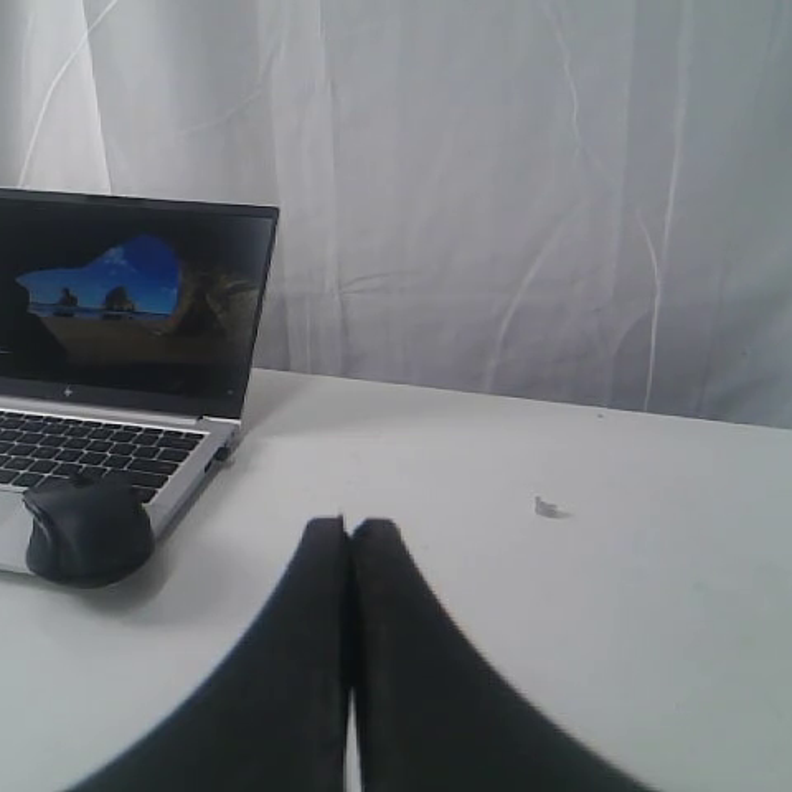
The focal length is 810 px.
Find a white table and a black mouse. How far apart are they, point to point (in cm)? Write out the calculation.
White table: pixel (674, 596), depth ~ 47.8 cm
Black mouse: pixel (83, 528), depth ~ 45.6 cm
Gap in the image plane ~ 34.1 cm
Depth gap = 47.8 - 45.6 = 2.2 cm
Total distance = sqrt(gap in the image plane**2 + depth gap**2) = sqrt(34.1**2 + 2.2**2) = 34.2 cm
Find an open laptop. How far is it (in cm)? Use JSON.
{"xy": [65, 380], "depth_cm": 68.2}
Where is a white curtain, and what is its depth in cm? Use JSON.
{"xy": [558, 198], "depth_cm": 76.8}
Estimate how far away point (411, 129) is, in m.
0.780
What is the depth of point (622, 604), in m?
0.470
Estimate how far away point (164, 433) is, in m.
0.633
